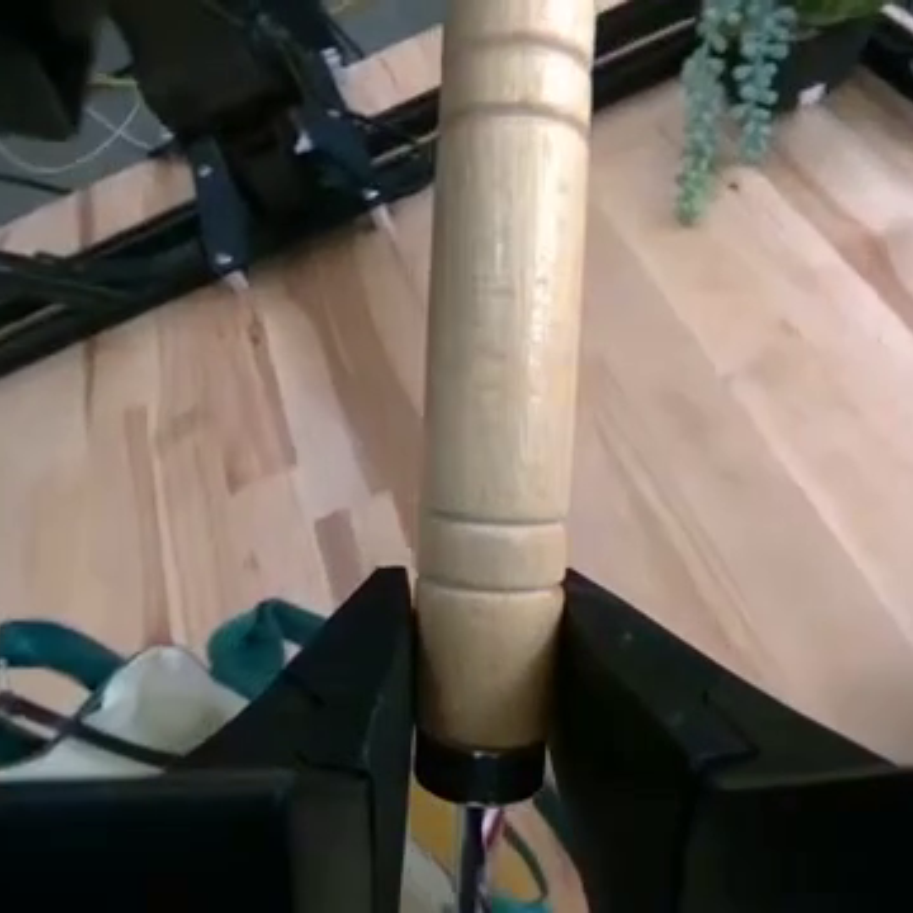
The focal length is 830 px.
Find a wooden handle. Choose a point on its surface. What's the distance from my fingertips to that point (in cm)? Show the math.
Where the fingertips would meet: pixel (486, 598), depth ≈ 10.9 cm
Wooden handle: pixel (518, 41), depth ≈ 8.8 cm
Forward = object depth - fingertip depth = 8.8 - 10.9 = -2.1 cm
Right of the fingertips ≈ 0.1 cm
Down from the fingertips ≈ -6.3 cm
Total distance = sqrt(forward^2 + right^2 + down^2) = sqrt((-2.1)^2 + 0.1^2 + (-6.3)^2) = 6.6 cm
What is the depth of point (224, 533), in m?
0.46
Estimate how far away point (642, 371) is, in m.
0.43
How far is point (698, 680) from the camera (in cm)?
7.2
